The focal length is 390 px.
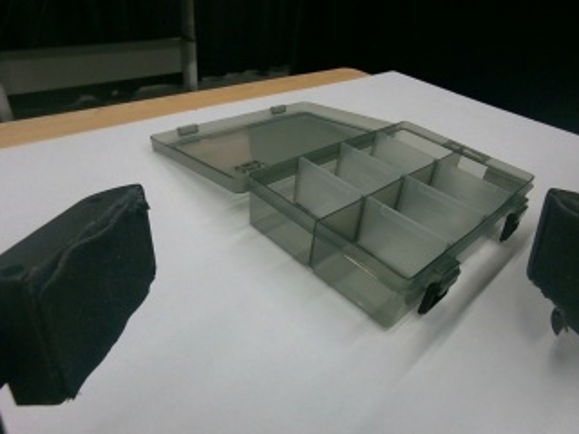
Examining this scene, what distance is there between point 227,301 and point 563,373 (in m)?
0.19

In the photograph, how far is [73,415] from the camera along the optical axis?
0.556 ft

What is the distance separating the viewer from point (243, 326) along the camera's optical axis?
0.21 metres

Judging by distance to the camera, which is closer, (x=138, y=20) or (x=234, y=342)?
(x=234, y=342)

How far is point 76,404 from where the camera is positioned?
0.17 m

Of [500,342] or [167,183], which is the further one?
[167,183]

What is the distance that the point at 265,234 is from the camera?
0.28 meters

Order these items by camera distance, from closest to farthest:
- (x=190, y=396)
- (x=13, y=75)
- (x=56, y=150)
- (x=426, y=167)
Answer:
(x=190, y=396) < (x=426, y=167) < (x=56, y=150) < (x=13, y=75)

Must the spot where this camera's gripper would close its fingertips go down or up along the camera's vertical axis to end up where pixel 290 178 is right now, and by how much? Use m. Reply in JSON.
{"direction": "up", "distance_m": 0.031}

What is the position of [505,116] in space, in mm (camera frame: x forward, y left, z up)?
(557, -318, 148)

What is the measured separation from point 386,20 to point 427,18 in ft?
0.53

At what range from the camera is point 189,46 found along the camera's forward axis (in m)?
1.79

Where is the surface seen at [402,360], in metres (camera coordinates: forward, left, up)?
(0.205, -0.060, -0.077)

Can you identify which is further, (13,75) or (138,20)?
(138,20)

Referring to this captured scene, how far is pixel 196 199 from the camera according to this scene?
0.31 metres

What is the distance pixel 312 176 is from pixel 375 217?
6.0 centimetres

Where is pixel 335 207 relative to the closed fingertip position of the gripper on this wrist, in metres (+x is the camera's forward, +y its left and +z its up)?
(0.172, -0.017, 0.009)

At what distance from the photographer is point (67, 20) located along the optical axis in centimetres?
191.4

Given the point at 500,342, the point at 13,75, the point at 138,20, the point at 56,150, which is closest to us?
the point at 500,342

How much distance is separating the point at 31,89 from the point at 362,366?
174.1cm

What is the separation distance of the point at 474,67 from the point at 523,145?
1.751 ft

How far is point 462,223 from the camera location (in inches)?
10.40

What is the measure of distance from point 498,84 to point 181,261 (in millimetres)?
888

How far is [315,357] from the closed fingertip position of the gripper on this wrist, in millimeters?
116

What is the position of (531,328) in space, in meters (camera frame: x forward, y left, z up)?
(0.231, -0.149, -0.068)

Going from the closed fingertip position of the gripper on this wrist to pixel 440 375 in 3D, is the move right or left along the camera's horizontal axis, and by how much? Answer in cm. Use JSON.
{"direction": "right", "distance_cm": 6.2}

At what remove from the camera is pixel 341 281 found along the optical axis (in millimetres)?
236
